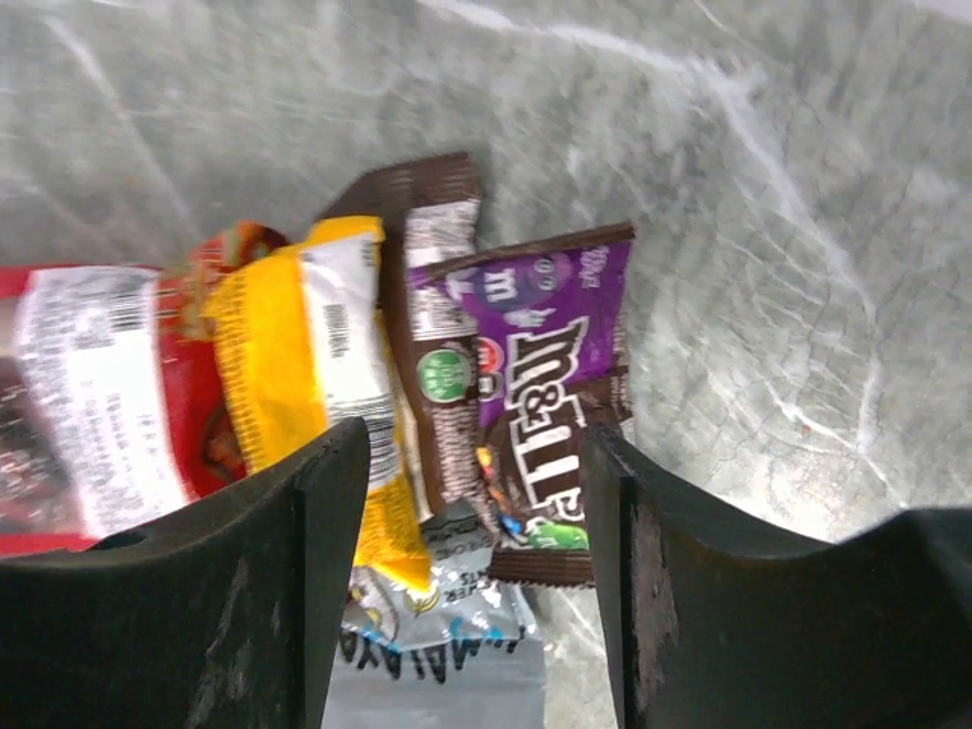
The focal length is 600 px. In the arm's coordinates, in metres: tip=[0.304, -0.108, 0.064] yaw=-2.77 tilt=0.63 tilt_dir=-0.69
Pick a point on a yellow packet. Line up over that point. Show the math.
Yellow packet: at (301, 342)
Going straight down, the gripper lands at: (515, 391)
Offset right in the image ~ -0.062 m
Offset up in the image ~ 0.011 m
Image right, in the arm's axes = (cos(yaw), sin(yaw)) = (cos(-2.77), sin(-2.77)) = (-0.932, -0.363)
Image up, in the arm's axes = (-sin(yaw), cos(yaw)) = (0.363, -0.932)
Move = offset right * image right + offset up * image up = -0.062 * (-0.932, -0.363) + 0.011 * (0.363, -0.932) = (0.062, 0.012) m
Goal = tip + move = (0.304, -0.108) + (0.062, 0.012) = (0.366, -0.096) m
Length of the move = sqrt(0.062**2 + 0.012**2) = 0.063 m
Lined up before moving (within 0.02 m)? 0.063 >= 0.02, so no
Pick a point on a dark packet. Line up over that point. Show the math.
Dark packet: at (544, 299)
Going straight down, the gripper lands at: (515, 391)
Offset right in the image ~ 0.009 m
Offset up in the image ~ 0.028 m
Image right, in the arm's axes = (cos(yaw), sin(yaw)) = (cos(-2.77), sin(-2.77)) = (-0.932, -0.363)
Image up, in the arm's axes = (-sin(yaw), cos(yaw)) = (0.363, -0.932)
Move = offset right * image right + offset up * image up = 0.009 * (-0.932, -0.363) + 0.028 * (0.363, -0.932) = (0.002, -0.029) m
Goal = tip + move = (0.304, -0.108) + (0.002, -0.029) = (0.306, -0.137) m
Length of the move = sqrt(0.002**2 + (-0.029)**2) = 0.029 m
Lined up before moving (within 0.02 m)? 0.029 >= 0.02, so no
